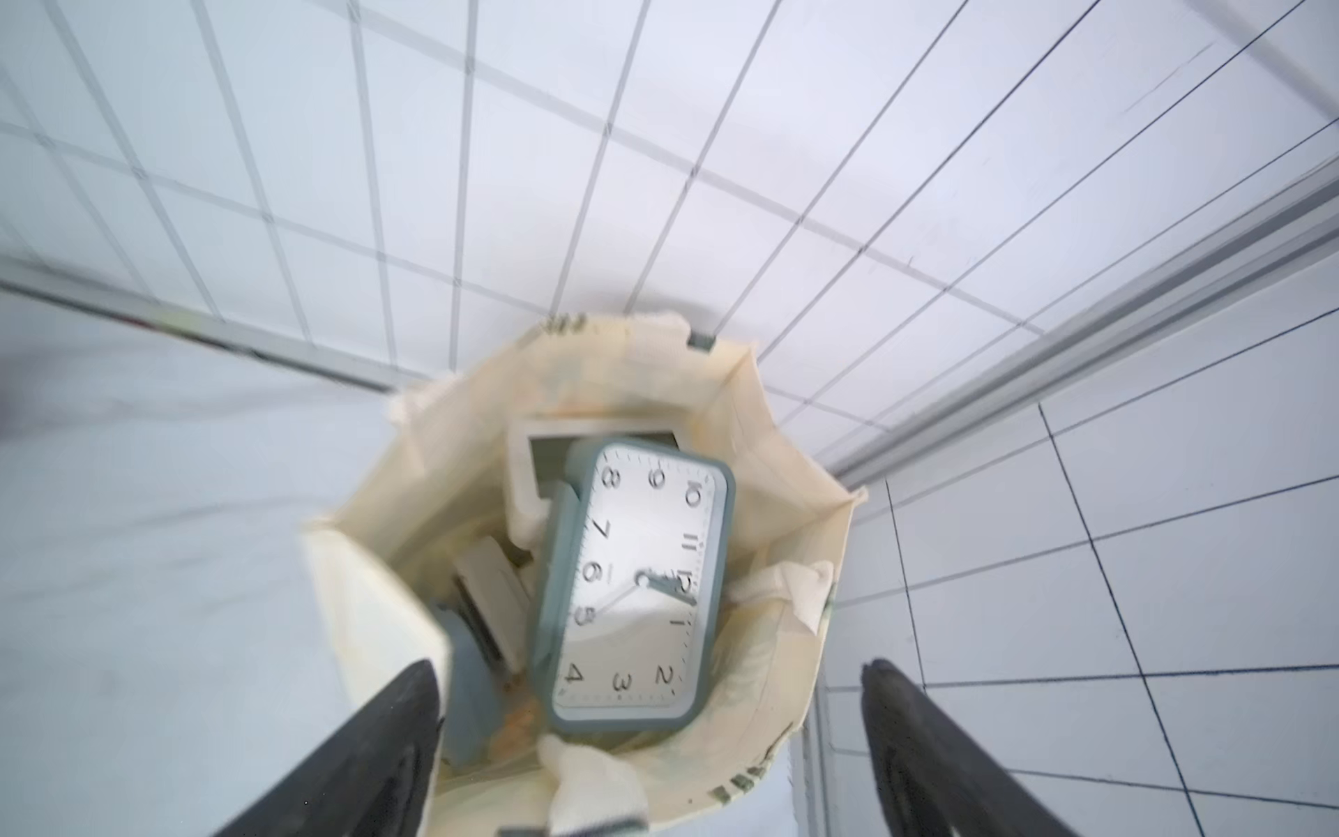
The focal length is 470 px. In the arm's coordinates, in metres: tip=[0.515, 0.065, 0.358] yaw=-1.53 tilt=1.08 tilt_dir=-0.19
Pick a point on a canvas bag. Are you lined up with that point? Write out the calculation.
Canvas bag: pixel (588, 364)
Going straight down, the gripper lands at: (491, 717)
Gap right in the picture ≈ 0.010 m
Gap up in the picture ≈ 0.178 m
Picture right, in the arm's axes = (cos(yaw), sin(yaw)) = (cos(-1.53), sin(-1.53)) = (0.041, -0.999)
Picture up, in the arm's axes = (-sin(yaw), cos(yaw)) = (0.999, 0.041)
Move = gap right × picture right + gap up × picture up = 0.010 × (0.041, -0.999) + 0.178 × (0.999, 0.041) = (0.178, -0.003) m
Target = tip + move = (0.515, 0.065) + (0.178, -0.003) = (0.693, 0.062) m
Distance to move = √(0.178² + (-0.003)²) = 0.178 m
Lined up (within 0.02 m)? 0.178 ≥ 0.02, so no
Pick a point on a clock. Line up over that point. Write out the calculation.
Clock: pixel (644, 501)
Going straight down, the gripper lands at: (491, 717)
Gap right in the picture ≈ 0.050 m
Gap up in the picture ≈ 0.098 m
Picture right, in the arm's axes = (cos(yaw), sin(yaw)) = (cos(-1.53), sin(-1.53)) = (0.041, -0.999)
Picture up, in the arm's axes = (-sin(yaw), cos(yaw)) = (0.999, 0.041)
Move = gap right × picture right + gap up × picture up = 0.050 × (0.041, -0.999) + 0.098 × (0.999, 0.041) = (0.100, -0.046) m
Target = tip + move = (0.515, 0.065) + (0.100, -0.046) = (0.615, 0.019) m
Distance to move = √(0.100² + (-0.046)²) = 0.110 m
Already lined up (within 0.02 m)? 0.110 ≥ 0.02, so no
